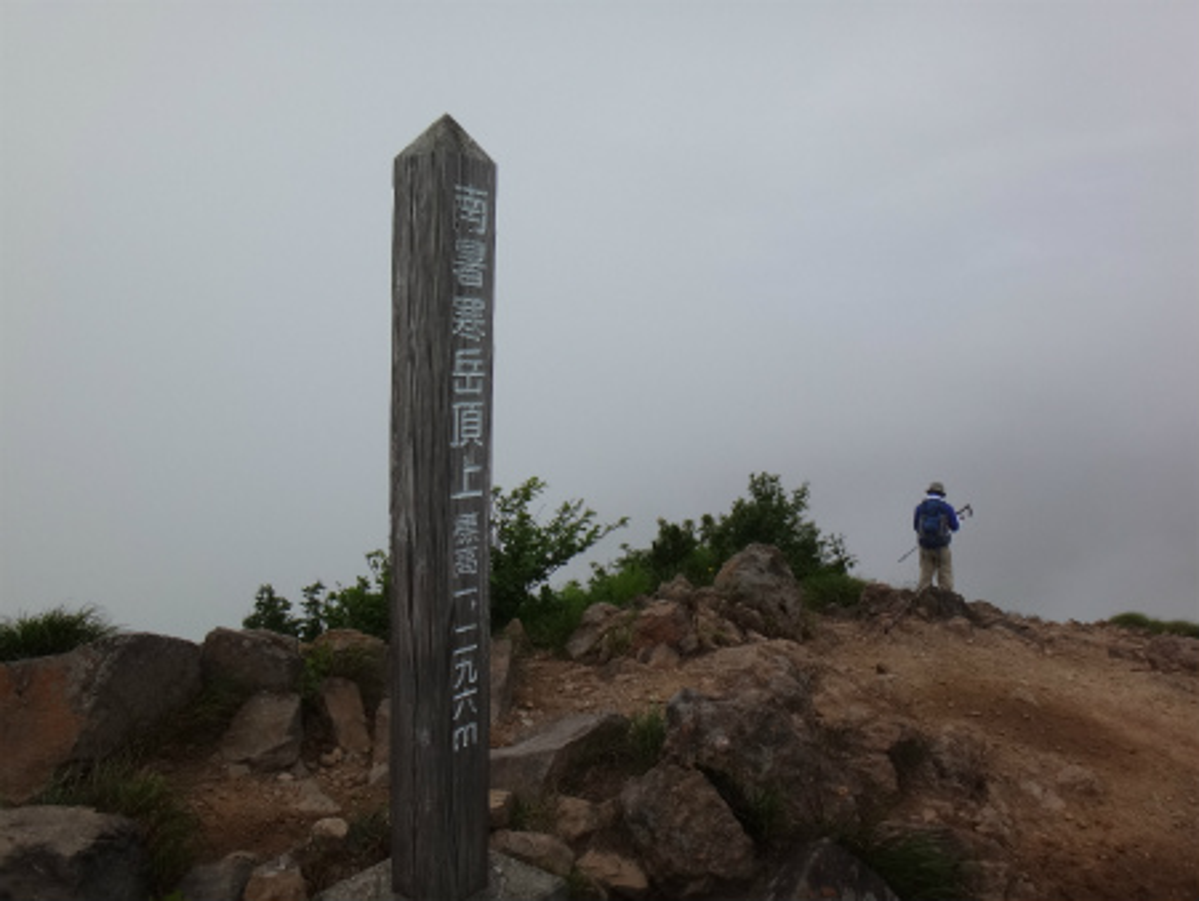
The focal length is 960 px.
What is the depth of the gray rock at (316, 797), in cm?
633.2
